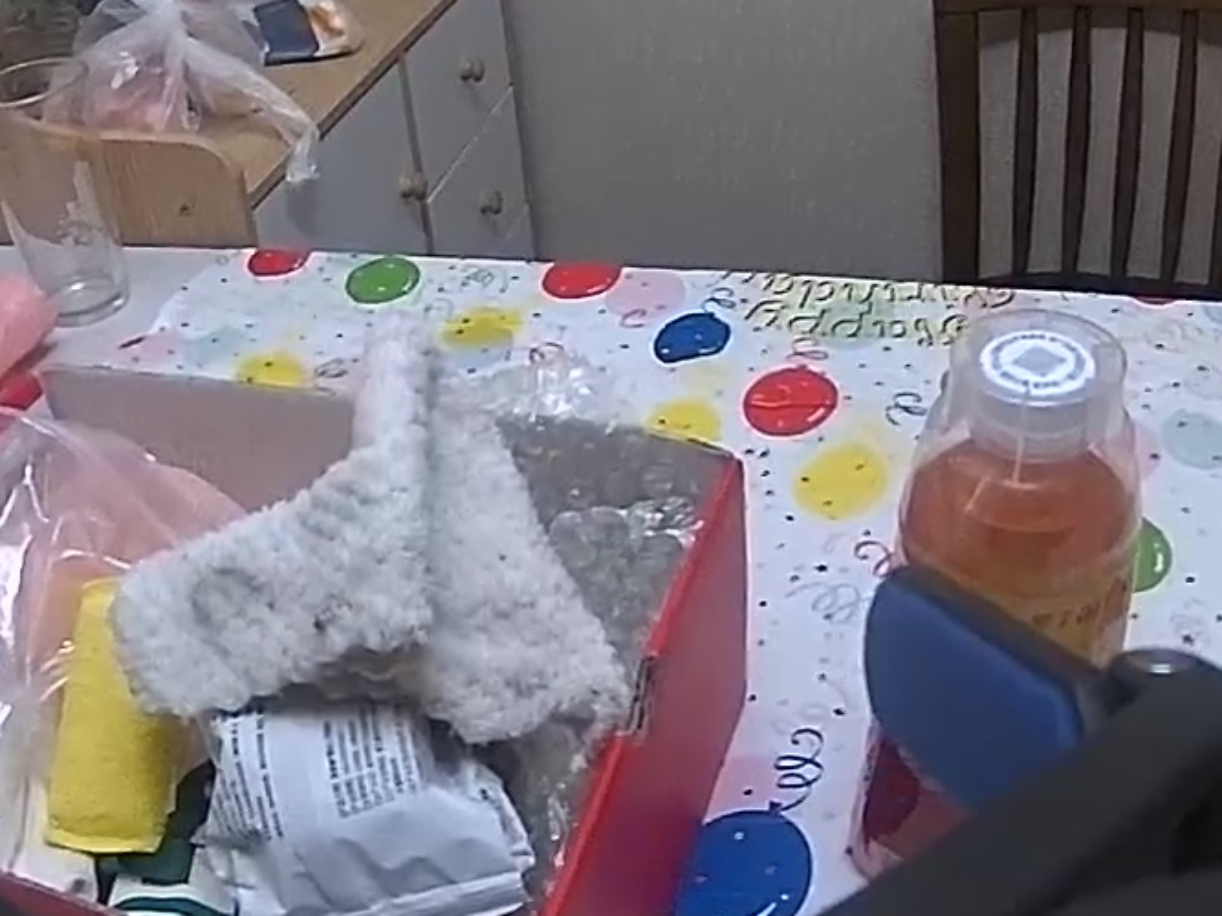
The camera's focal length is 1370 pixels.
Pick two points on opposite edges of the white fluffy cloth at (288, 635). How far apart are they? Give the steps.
Real size: about 11.9 cm
Edge pixels: (152, 708), (531, 506)
Size in the image = sqrt((531 - 152)^2 + (708 - 506)^2) = 429 px
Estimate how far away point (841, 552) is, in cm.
52.2
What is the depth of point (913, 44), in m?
1.272
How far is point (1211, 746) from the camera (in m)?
0.074
